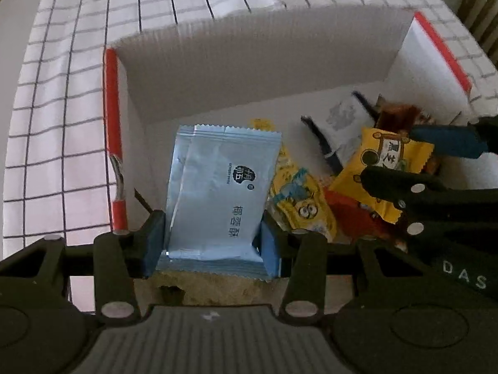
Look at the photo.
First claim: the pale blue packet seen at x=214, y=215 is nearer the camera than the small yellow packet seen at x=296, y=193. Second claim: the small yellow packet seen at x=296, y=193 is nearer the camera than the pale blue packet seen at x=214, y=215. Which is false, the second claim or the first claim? The second claim.
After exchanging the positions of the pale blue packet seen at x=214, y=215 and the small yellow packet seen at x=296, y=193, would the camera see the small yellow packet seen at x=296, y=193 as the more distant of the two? No.
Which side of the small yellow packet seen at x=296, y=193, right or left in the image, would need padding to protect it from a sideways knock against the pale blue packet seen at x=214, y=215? Left.
